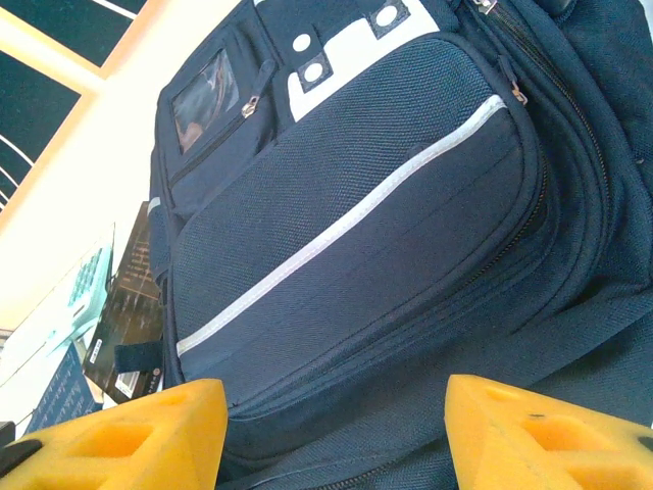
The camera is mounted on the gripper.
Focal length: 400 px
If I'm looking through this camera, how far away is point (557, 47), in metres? 0.190 m
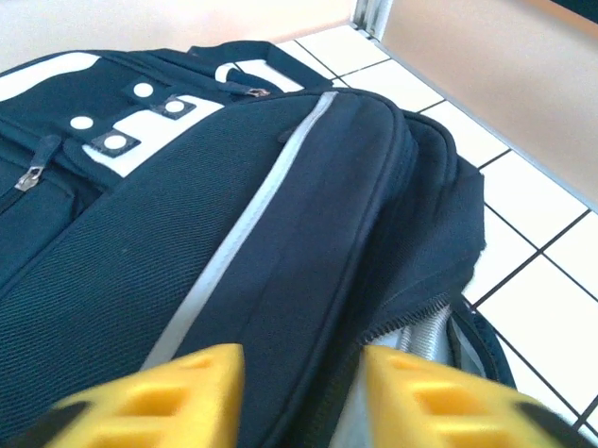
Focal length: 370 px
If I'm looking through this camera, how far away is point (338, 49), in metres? 0.508 m
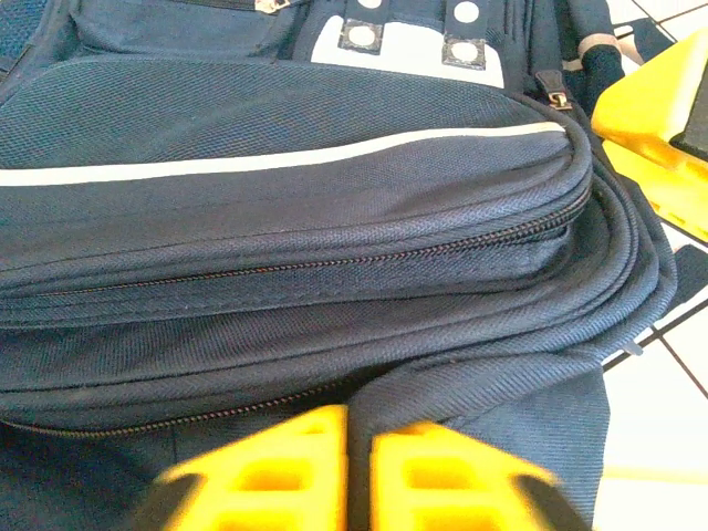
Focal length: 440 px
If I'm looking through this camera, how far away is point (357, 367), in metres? 0.101 m
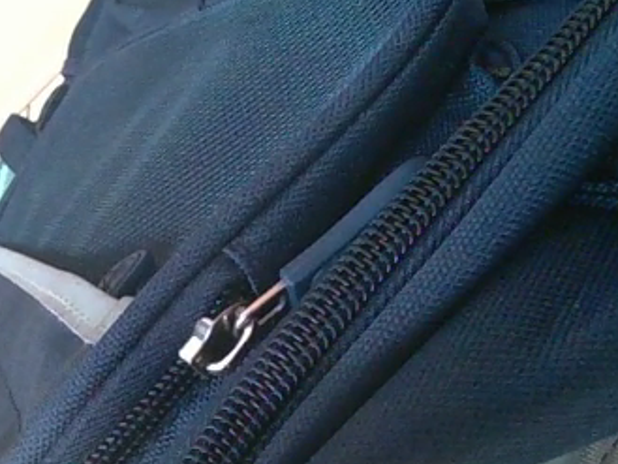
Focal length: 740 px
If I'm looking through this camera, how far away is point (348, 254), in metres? 0.097 m
